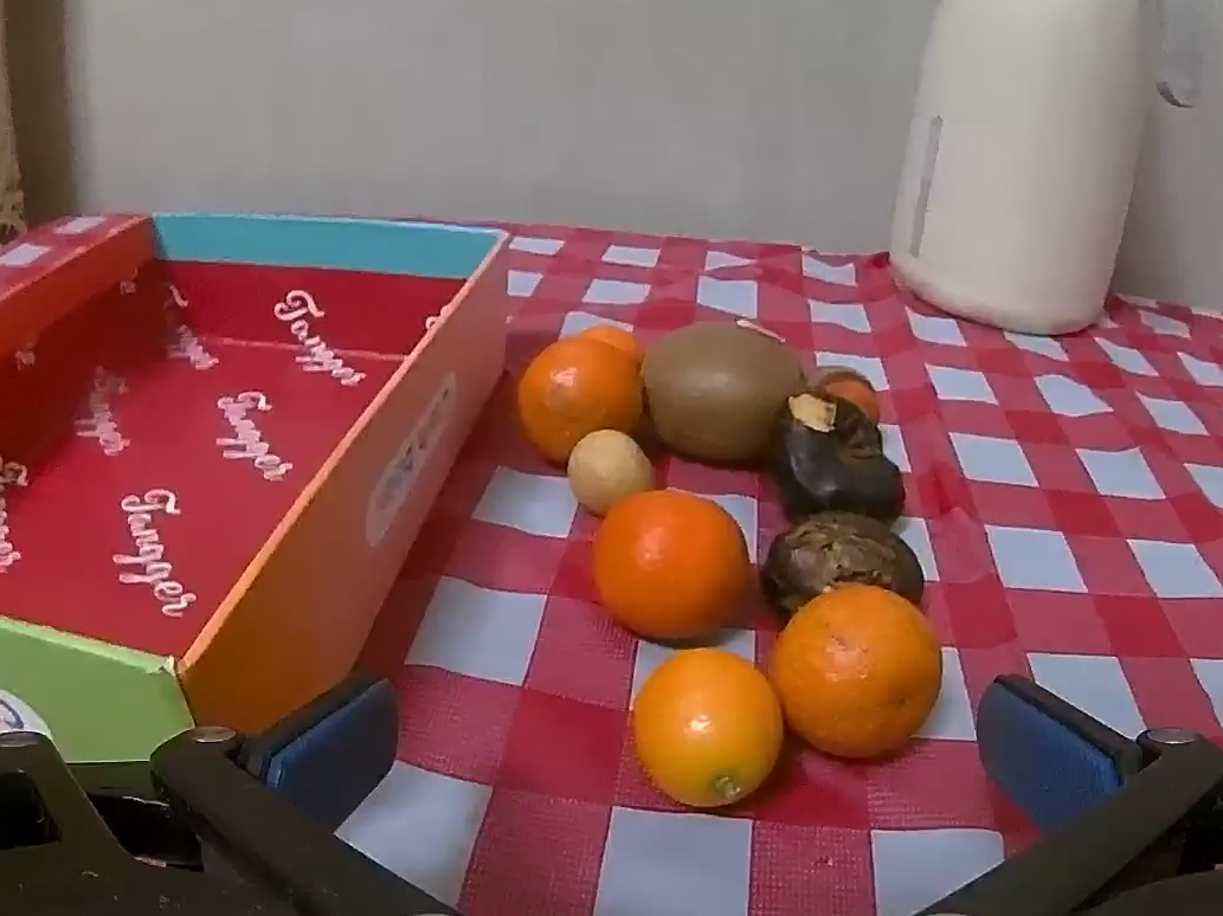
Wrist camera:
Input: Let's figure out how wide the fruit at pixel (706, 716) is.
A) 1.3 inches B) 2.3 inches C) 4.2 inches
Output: A
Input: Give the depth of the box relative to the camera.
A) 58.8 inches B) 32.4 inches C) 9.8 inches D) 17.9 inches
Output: C
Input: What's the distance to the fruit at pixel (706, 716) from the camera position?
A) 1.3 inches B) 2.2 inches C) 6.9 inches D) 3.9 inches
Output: C
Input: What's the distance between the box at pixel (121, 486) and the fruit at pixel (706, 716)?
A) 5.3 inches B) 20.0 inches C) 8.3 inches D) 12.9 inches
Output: C
